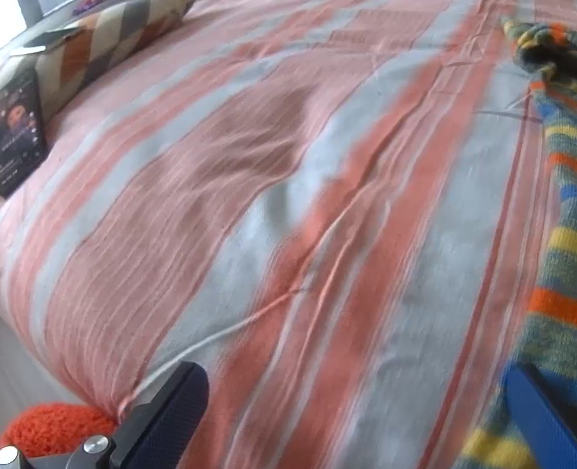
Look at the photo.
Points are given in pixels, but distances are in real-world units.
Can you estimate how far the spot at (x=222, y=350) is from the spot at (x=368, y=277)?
About 0.060 meters.
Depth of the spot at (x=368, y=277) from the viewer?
Its depth is about 0.129 meters.
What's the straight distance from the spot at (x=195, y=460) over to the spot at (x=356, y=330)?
~0.075 meters
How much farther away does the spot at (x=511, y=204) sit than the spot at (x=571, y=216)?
I'd say 0.023 meters.
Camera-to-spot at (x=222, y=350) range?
I'd estimate 0.128 meters.
